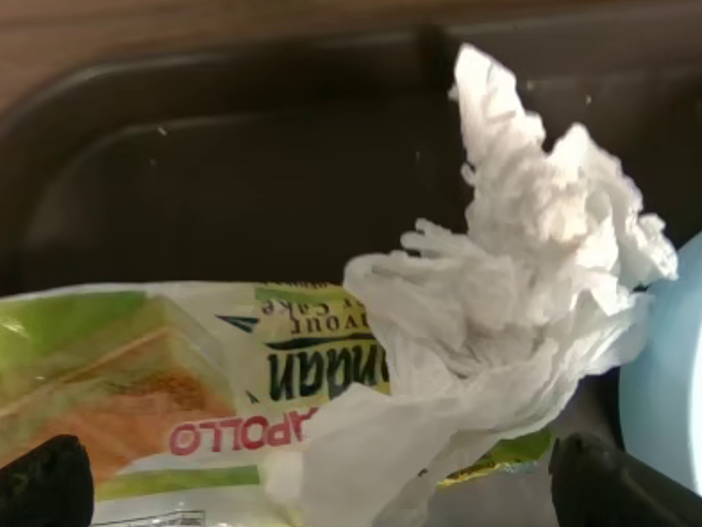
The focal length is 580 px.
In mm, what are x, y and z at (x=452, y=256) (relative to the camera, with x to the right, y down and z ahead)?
(21, -2, 124)

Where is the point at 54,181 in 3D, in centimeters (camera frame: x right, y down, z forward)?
(-7.7, -2.1, 14.5)

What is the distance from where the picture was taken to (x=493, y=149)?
0.399 ft

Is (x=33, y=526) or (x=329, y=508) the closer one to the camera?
(x=33, y=526)

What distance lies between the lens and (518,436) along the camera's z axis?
11.7cm

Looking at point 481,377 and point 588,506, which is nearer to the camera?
point 588,506

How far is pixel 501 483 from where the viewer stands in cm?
14.7

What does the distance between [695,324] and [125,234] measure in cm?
12.7

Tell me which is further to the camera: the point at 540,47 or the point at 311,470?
the point at 540,47

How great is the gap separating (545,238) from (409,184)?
0.152ft

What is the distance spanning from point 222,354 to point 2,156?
0.082m

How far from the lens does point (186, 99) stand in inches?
5.84

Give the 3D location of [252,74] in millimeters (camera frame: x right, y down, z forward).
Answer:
(-26, -50, 151)

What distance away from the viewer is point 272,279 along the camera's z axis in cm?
14.7

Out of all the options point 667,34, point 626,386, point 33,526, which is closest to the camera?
point 33,526

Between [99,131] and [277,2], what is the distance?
59 mm

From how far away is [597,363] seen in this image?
119 mm

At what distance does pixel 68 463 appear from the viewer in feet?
0.278

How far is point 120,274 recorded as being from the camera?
144mm

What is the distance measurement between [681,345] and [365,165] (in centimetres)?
8.2

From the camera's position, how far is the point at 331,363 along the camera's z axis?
0.123 metres

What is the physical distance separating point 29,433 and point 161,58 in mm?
95

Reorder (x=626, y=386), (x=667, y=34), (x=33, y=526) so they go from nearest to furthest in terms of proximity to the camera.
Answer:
(x=33, y=526), (x=626, y=386), (x=667, y=34)
